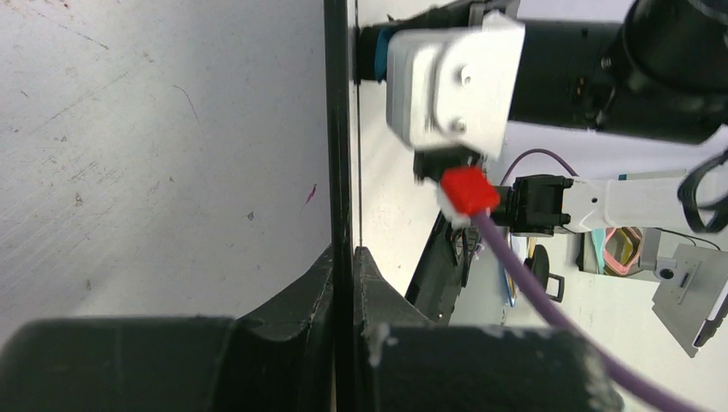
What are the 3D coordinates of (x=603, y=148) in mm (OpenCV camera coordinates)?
(492, -126, 751)

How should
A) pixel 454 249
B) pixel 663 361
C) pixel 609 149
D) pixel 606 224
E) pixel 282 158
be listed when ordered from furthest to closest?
pixel 663 361 → pixel 609 149 → pixel 454 249 → pixel 606 224 → pixel 282 158

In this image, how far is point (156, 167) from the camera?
166mm

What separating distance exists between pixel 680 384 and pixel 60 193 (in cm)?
282.4

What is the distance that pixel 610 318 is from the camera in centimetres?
233.4

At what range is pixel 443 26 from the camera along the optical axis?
180 mm

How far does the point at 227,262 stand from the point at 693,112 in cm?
24.2

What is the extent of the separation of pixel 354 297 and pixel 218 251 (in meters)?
0.13

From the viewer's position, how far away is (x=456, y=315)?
0.58 m

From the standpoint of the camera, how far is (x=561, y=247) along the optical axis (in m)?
2.70

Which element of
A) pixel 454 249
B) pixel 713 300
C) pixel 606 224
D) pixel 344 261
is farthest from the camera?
pixel 713 300

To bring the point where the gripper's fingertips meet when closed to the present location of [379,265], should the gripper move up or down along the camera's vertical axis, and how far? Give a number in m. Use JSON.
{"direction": "down", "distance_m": 0.035}

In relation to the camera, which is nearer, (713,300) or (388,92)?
(388,92)

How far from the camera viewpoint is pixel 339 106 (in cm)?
9.3

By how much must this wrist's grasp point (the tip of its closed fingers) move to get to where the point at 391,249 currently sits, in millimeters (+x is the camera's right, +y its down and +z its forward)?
(35, 22, 225)

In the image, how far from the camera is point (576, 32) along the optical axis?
185 mm

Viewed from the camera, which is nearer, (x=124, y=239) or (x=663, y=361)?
(x=124, y=239)

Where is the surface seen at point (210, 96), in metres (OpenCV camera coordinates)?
(-0.077, -0.058, 0.187)

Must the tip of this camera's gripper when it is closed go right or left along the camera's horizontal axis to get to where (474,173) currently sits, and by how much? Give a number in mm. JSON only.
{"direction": "right", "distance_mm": 52}

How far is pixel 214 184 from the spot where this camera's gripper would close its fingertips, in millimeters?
89

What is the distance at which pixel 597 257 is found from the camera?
257.5cm

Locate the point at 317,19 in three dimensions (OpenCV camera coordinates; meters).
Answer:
(-0.030, -0.130, 0.252)

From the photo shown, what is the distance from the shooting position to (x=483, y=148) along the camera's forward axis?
15.5cm

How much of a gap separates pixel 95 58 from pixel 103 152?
3.6cm

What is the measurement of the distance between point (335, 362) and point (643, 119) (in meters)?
0.19

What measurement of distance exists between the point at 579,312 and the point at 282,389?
2.85 meters

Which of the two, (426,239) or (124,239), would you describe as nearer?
(124,239)
